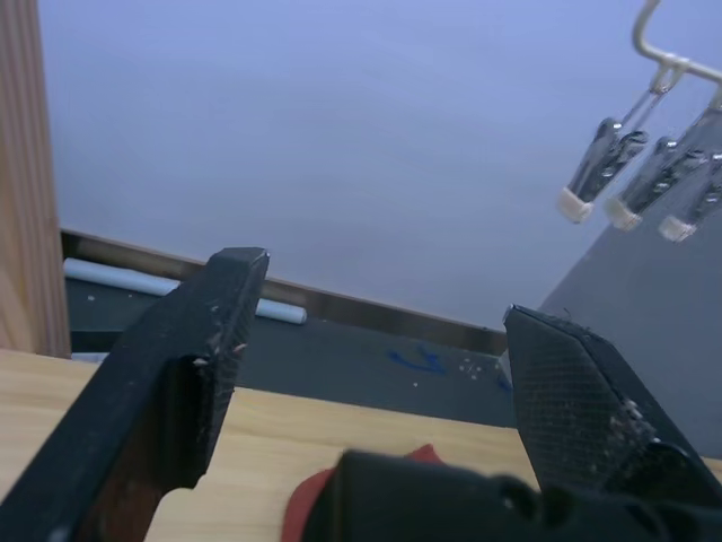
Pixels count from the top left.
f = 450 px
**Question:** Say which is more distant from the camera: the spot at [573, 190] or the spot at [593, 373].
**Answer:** spot at [573, 190]

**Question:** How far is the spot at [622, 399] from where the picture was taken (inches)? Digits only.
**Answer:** 2.6

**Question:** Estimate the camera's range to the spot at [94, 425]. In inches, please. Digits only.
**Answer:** 2.4

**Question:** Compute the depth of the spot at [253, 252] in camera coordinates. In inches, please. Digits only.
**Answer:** 3.5

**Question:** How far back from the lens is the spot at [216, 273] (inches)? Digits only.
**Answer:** 3.0

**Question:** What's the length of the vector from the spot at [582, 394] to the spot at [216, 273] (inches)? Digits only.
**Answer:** 2.6

